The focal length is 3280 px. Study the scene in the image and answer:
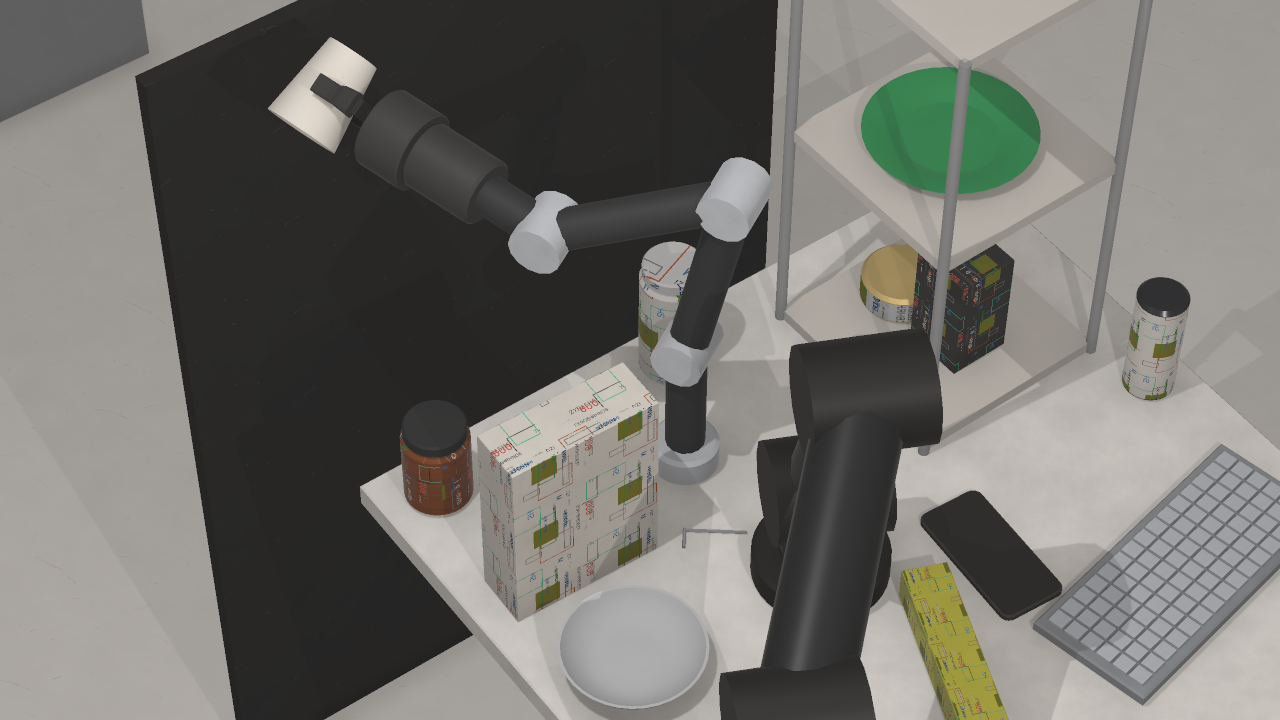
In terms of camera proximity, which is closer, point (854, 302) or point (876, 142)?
point (876, 142)

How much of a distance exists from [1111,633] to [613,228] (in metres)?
0.617

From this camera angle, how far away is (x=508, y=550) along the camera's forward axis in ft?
10.038

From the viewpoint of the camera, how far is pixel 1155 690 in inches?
120.89

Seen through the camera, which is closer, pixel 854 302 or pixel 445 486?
pixel 445 486

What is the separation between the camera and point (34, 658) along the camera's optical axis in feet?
13.719

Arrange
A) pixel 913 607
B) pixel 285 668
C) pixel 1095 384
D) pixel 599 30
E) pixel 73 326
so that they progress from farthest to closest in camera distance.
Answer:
pixel 73 326
pixel 285 668
pixel 599 30
pixel 1095 384
pixel 913 607

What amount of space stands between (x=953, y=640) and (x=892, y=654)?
0.225ft

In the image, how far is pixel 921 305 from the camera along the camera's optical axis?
3305mm

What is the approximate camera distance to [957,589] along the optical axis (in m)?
3.105

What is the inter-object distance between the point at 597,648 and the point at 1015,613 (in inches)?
15.74

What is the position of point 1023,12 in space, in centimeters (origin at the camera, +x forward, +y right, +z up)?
(291.0, 34.0, 30.8)

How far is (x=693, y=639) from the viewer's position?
10.155 ft

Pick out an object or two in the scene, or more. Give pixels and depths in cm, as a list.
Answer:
- hex key (708, 531): 319.8 cm
- box (967, 305): 324.6 cm

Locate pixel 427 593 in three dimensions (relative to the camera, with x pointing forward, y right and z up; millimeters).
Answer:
(4081, -264, -290)

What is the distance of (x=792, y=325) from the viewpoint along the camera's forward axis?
3.374m

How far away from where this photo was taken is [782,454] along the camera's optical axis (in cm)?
303.3

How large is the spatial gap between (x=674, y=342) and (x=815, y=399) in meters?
0.359
